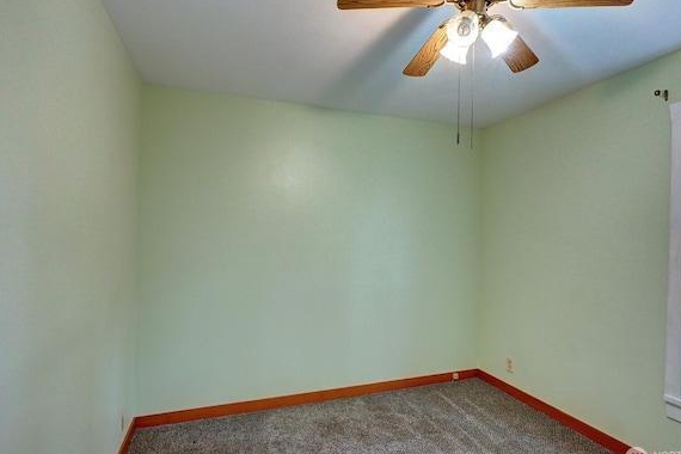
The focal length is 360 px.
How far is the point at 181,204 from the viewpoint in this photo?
2.59m

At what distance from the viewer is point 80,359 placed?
1.48 m

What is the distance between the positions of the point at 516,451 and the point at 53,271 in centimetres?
257

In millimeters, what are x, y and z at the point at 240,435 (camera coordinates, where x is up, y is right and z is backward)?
(-1368, -653, -2423)

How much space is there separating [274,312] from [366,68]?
1.86m

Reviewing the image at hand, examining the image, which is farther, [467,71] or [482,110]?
[482,110]

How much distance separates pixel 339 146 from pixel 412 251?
1.12 meters

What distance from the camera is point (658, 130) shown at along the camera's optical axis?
6.39ft

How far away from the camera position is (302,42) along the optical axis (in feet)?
6.25

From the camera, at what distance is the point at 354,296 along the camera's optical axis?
302 cm

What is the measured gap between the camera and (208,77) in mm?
2366

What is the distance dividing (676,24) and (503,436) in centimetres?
250

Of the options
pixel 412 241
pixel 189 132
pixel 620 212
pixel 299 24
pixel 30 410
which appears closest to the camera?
pixel 30 410

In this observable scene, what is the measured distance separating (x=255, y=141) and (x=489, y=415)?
2680 mm

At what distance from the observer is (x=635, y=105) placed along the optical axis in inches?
81.3

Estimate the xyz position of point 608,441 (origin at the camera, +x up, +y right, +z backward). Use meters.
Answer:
(-1.32, 1.66, -2.20)

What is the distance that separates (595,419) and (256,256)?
8.35 feet

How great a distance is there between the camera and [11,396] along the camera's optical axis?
958mm

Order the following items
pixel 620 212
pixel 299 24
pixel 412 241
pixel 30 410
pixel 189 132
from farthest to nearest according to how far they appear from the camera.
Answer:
pixel 412 241 → pixel 189 132 → pixel 620 212 → pixel 299 24 → pixel 30 410

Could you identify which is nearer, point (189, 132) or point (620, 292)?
point (620, 292)

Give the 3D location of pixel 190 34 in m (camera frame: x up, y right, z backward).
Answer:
(0.99, -0.77, -1.86)

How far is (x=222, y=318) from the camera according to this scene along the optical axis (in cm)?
269

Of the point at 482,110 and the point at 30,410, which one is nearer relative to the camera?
the point at 30,410
